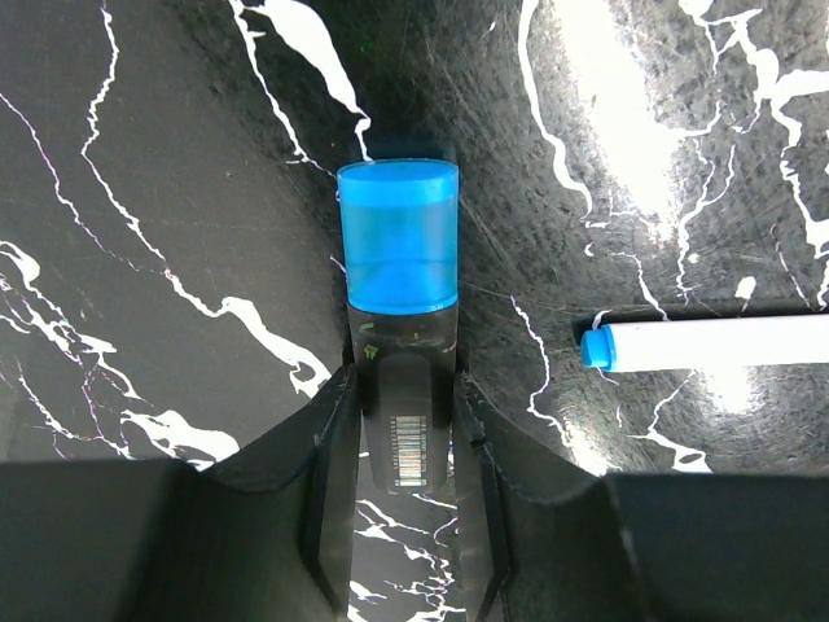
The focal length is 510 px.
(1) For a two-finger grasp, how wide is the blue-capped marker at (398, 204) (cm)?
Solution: 2.6 cm
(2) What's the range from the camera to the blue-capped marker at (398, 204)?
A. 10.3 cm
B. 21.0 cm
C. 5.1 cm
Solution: A.
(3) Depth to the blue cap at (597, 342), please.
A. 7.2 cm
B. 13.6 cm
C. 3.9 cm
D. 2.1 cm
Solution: B.
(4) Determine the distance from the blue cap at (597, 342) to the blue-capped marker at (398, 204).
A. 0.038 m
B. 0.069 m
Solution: B.
